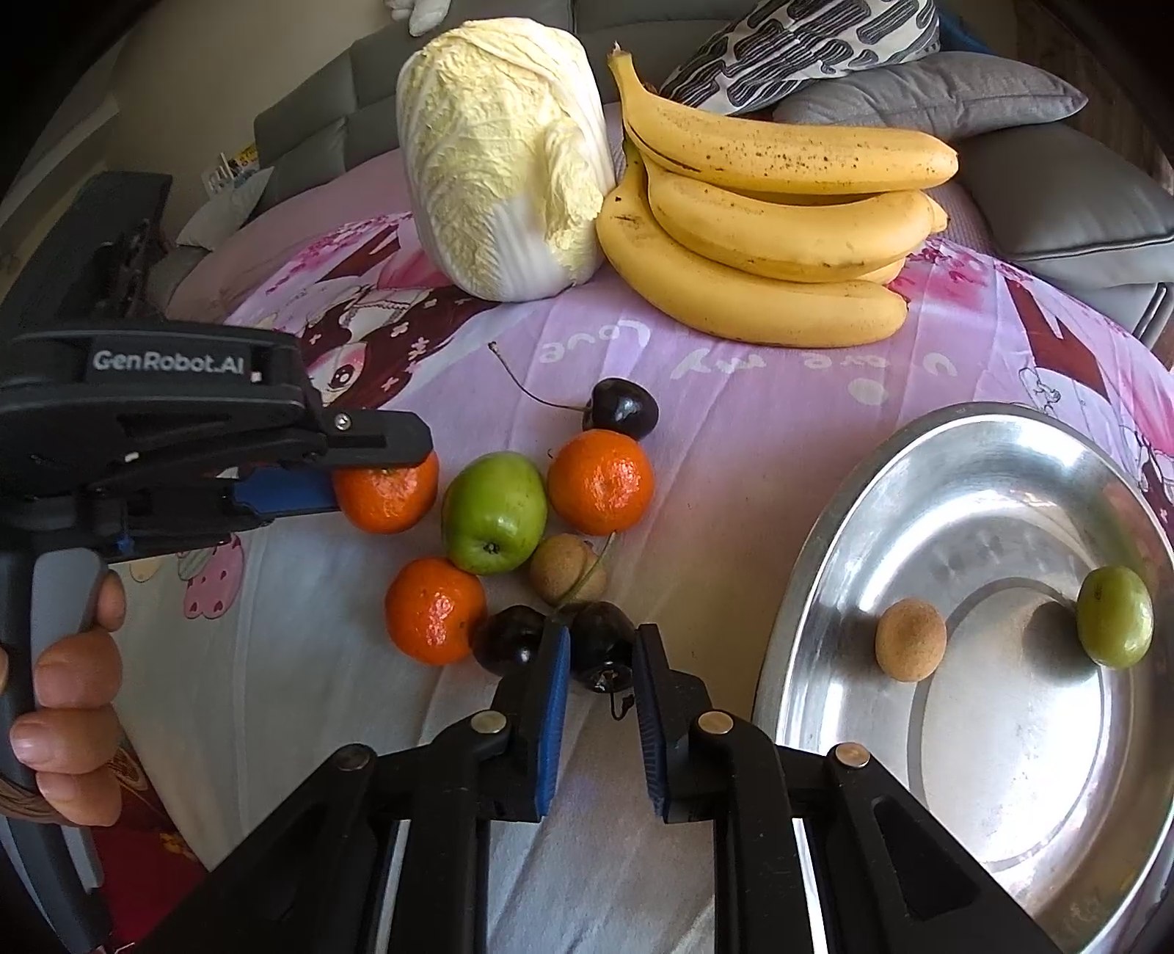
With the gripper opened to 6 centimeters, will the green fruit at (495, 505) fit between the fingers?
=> yes
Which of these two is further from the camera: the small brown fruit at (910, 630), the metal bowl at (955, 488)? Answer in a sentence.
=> I think the metal bowl.
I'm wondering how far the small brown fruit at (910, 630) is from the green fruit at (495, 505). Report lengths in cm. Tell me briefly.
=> Estimated: 13.6 centimeters.
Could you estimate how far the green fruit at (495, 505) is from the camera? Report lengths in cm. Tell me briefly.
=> 14.3 centimeters.
